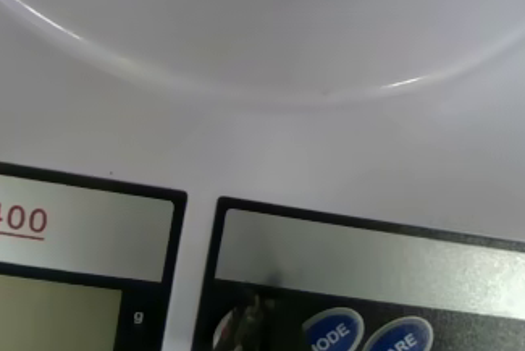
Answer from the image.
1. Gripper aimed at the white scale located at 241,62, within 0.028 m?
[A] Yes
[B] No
B
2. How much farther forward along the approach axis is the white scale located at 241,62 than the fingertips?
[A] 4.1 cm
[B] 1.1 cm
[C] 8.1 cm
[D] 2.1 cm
D
